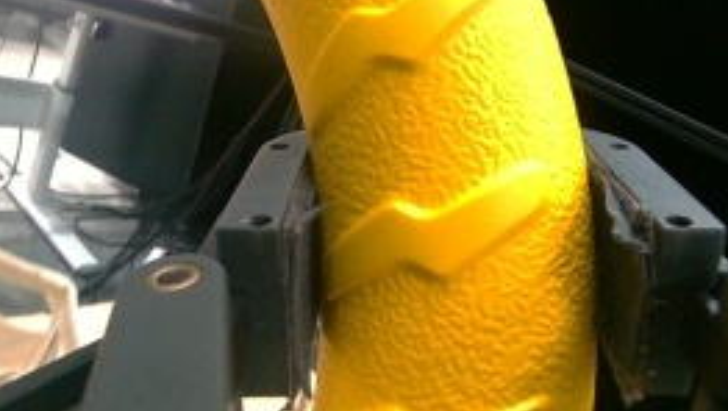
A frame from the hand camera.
deeper of the spot at pixel (415,304) and the spot at pixel (18,187): the spot at pixel (18,187)
deeper of the spot at pixel (690,306) and the spot at pixel (718,106): the spot at pixel (718,106)
sensor-to-spot at pixel (370,79) distance: 83mm
the spot at pixel (504,220) camera range: 80mm
depth at the spot at pixel (312,176): 94mm
d(the spot at pixel (690,306), the spot at pixel (718,106)): 1154mm
